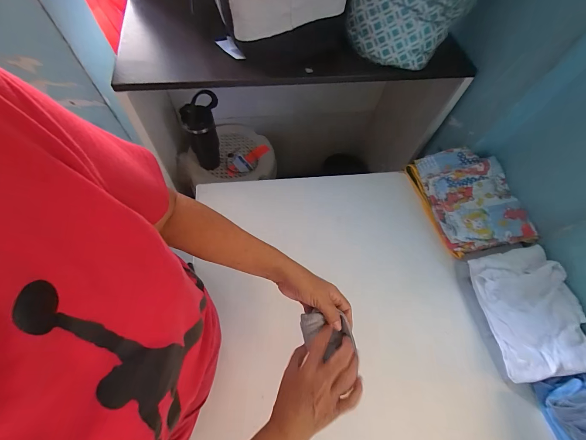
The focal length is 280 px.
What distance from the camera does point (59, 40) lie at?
1.835 ft

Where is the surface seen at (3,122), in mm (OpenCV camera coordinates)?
(-171, -58, 163)

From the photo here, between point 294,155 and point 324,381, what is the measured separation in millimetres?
967

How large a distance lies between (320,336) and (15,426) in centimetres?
30.0

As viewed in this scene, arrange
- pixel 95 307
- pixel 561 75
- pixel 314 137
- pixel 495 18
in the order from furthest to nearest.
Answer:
pixel 314 137 > pixel 495 18 > pixel 561 75 > pixel 95 307

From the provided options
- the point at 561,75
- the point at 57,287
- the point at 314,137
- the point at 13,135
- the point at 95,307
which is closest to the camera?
the point at 13,135

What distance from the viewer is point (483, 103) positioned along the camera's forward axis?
0.676 m

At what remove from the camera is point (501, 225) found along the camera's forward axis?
646 mm

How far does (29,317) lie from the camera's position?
0.567 ft

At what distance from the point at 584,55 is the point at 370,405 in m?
0.842

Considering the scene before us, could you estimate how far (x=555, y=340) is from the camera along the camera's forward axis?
1.811 ft

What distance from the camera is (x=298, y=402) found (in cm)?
34.2

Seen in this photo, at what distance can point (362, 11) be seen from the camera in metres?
0.558

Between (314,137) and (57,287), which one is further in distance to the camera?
(314,137)

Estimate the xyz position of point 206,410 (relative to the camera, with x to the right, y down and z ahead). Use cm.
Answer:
(-15.0, 33.0, 47.9)

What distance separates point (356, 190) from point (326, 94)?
0.434 metres

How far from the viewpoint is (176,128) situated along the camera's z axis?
1.005 metres

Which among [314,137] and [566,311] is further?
[314,137]

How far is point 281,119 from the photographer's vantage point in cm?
107.6

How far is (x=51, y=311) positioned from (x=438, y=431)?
77.5 centimetres

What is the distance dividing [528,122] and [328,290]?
600 mm

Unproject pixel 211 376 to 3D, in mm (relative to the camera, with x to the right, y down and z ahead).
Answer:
(-125, 240, 425)

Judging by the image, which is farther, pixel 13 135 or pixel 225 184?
pixel 225 184
